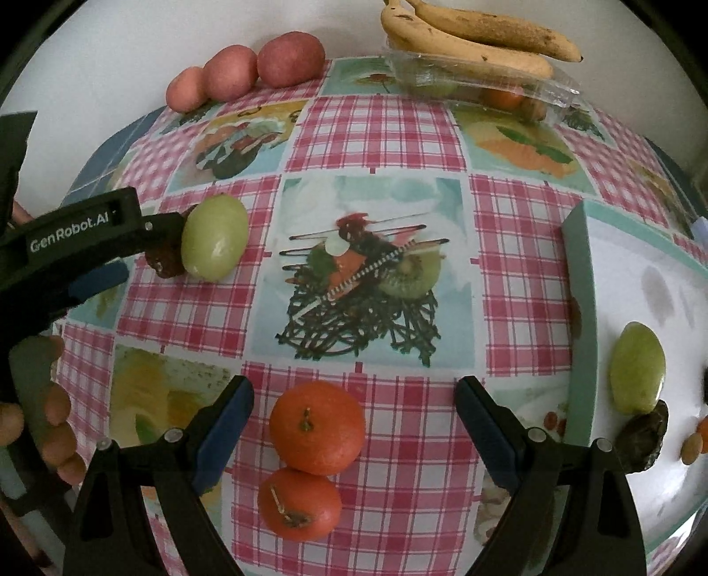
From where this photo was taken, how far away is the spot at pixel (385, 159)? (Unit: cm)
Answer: About 16.5 cm.
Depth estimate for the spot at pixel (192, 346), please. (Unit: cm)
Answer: About 14.2 cm.
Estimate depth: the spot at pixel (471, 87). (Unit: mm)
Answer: About 166 mm.
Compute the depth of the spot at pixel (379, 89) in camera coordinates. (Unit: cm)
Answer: About 21.0 cm.
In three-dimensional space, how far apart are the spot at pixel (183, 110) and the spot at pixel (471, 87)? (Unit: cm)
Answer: About 35.8 cm.
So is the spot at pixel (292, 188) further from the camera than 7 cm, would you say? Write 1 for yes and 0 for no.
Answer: 1
